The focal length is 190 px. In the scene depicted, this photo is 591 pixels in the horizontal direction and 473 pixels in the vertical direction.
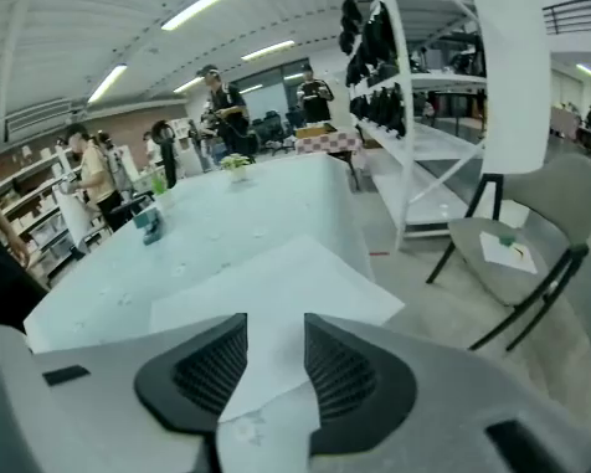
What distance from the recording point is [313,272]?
0.198 m

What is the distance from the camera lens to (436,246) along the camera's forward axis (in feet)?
3.731

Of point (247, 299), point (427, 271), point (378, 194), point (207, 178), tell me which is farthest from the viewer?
point (378, 194)

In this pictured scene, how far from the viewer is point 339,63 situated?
3.708 meters

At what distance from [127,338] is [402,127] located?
1186 mm

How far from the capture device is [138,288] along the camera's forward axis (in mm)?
213

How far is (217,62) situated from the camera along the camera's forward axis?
10.587 feet

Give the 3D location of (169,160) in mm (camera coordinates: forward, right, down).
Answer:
(1070, -873, -526)

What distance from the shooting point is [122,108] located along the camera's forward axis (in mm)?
2690

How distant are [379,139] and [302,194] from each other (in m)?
1.442

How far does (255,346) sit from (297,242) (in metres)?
0.137

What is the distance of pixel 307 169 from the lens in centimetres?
49.5

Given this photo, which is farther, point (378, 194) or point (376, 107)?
point (378, 194)

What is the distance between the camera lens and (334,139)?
1737 millimetres

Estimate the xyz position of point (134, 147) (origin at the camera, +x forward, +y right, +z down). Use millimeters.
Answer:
(3270, -3862, -2147)

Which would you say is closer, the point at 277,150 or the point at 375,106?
the point at 375,106

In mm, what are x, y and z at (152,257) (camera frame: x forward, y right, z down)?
(274, -250, 41)

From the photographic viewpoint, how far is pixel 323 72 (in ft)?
12.842

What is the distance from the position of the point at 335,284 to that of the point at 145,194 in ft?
6.024

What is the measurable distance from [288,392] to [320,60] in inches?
234.71

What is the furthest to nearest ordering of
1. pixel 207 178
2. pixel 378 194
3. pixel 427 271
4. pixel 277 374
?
pixel 378 194 > pixel 427 271 > pixel 207 178 > pixel 277 374

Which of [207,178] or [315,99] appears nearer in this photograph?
[207,178]

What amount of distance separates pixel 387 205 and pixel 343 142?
2.615 feet
